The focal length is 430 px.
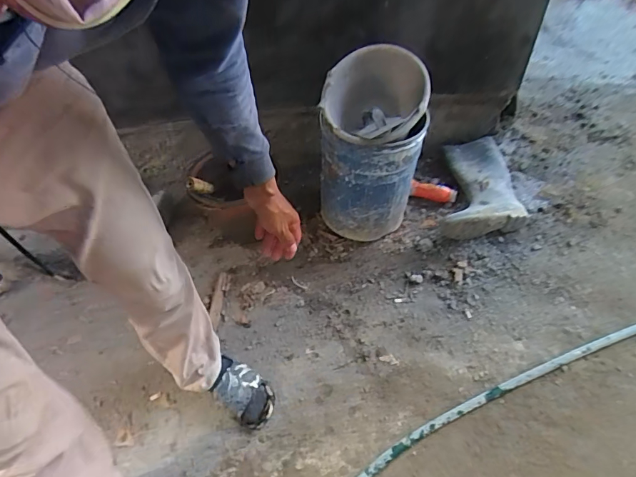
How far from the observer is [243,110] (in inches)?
23.27

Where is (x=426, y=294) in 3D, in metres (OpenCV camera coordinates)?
(0.325, 0.168, 1.297)

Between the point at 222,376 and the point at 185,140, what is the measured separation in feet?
2.95

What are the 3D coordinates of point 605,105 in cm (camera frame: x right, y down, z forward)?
(131.1, -60.7, 196.3)

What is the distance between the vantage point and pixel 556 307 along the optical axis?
1.25 m

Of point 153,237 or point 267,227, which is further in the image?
point 267,227

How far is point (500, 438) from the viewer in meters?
1.02

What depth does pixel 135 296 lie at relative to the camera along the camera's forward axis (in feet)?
2.27

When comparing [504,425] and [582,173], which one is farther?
[582,173]

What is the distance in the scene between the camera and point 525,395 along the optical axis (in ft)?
3.52

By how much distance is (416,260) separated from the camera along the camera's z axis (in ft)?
4.54

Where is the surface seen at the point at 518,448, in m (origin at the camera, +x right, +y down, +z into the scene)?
(0.468, 0.489, 1.007)

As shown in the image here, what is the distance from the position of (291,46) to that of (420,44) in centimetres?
43.3

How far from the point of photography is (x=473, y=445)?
1.01 metres

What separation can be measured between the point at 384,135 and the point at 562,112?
1.32 metres

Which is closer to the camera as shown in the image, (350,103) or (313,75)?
(350,103)

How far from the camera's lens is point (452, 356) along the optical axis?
116.2cm

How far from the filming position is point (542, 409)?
1050 millimetres

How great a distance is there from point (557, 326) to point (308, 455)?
2.511 ft

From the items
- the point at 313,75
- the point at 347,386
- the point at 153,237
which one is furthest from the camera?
the point at 313,75

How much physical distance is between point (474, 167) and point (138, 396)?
4.274 feet

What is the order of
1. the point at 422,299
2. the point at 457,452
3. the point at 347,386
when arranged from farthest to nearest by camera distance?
1. the point at 422,299
2. the point at 347,386
3. the point at 457,452

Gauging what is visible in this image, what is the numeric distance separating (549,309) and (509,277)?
0.468 feet
